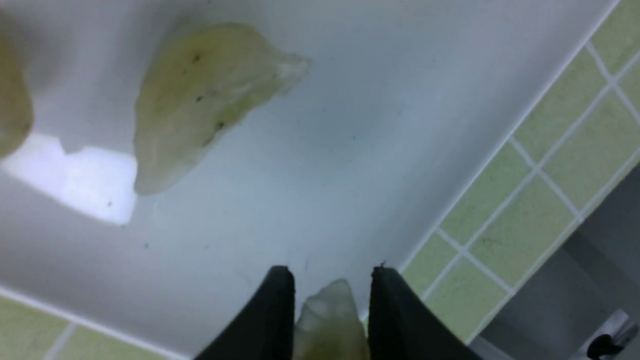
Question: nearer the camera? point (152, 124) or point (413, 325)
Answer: point (413, 325)

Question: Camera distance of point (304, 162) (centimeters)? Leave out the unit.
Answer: 16.1

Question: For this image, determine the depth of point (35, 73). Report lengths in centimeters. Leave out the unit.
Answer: 12.7

